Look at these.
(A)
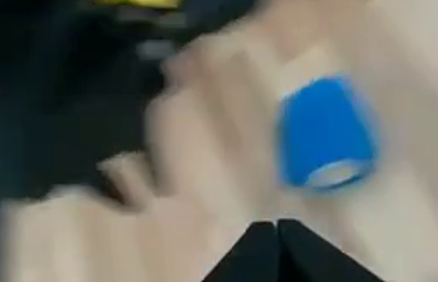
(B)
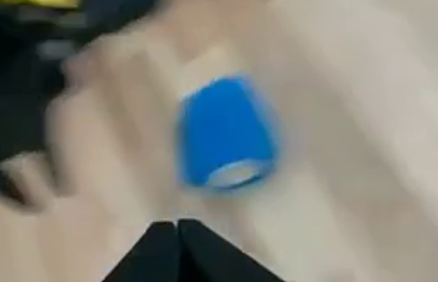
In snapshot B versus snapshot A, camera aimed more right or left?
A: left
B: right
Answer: B: right
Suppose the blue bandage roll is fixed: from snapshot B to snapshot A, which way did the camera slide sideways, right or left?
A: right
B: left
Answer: B: left
